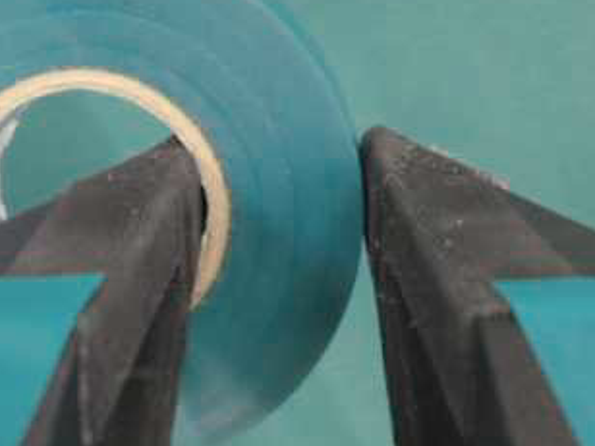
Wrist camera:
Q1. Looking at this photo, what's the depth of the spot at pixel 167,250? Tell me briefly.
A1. Somewhere near 123 mm.

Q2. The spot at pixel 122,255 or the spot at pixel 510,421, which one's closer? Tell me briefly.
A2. The spot at pixel 510,421.

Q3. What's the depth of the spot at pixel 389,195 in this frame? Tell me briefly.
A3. 137 mm, roughly.

